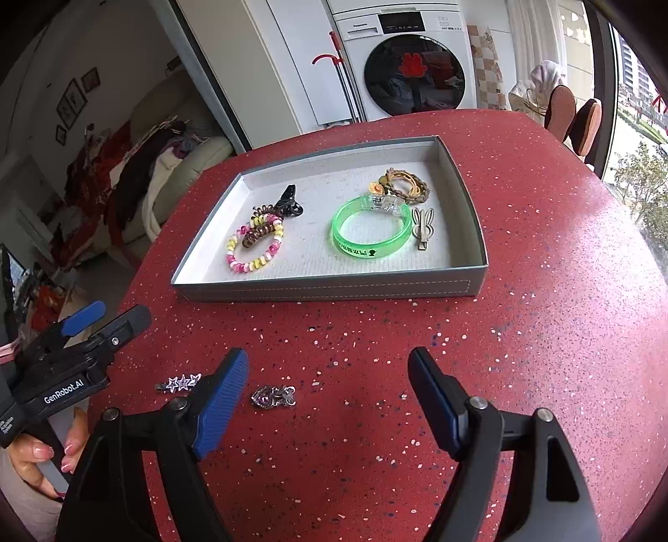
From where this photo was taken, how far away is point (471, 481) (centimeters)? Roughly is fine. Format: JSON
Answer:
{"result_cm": 4}
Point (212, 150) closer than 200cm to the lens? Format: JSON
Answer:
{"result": true}
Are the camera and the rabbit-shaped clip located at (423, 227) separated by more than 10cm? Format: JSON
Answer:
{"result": true}
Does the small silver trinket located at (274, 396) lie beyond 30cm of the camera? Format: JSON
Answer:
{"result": false}
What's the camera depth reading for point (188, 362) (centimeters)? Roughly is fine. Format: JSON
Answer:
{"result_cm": 22}
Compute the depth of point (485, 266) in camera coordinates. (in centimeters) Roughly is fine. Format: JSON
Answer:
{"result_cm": 14}
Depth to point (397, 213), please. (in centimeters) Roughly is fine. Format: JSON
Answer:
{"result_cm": 24}
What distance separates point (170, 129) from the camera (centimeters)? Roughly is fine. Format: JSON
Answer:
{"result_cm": 95}
